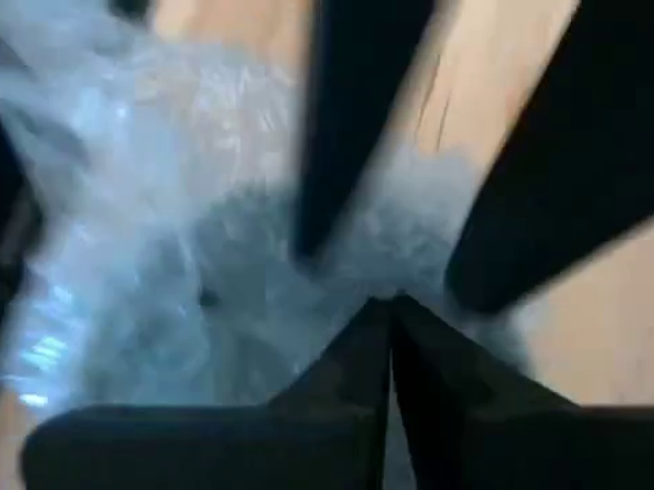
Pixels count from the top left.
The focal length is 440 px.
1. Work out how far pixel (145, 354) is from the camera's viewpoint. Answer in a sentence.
Looking through the camera, pixel (145, 354) is about 18.2 centimeters away.
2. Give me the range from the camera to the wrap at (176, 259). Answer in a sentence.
From the viewpoint of this photo, the wrap at (176, 259) is 19.2 centimeters away.
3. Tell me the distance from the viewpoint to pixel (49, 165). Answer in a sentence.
By my estimate, pixel (49, 165) is 19.6 centimeters from the camera.
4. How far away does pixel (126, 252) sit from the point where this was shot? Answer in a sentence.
Relative to the camera, pixel (126, 252) sits at a depth of 19.0 centimeters.
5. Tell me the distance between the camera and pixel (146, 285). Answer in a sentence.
In this image, the depth of pixel (146, 285) is roughly 18.8 centimeters.
